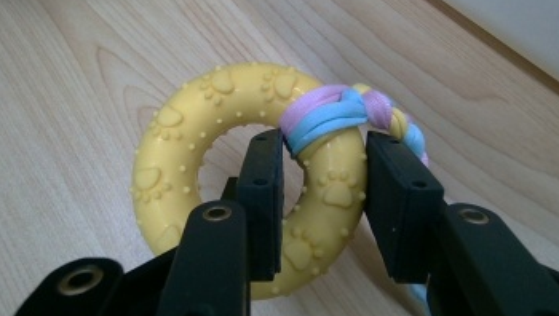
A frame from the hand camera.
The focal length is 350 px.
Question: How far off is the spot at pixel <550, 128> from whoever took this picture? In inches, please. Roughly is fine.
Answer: approximately 6 inches

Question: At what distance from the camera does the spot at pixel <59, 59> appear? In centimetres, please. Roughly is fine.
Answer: approximately 18 centimetres

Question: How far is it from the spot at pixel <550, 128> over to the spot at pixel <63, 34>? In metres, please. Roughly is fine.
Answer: approximately 0.24 metres

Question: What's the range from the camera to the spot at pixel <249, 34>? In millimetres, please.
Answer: approximately 176 millimetres

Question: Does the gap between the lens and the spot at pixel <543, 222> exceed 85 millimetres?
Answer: yep

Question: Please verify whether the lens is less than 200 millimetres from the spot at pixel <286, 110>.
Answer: yep

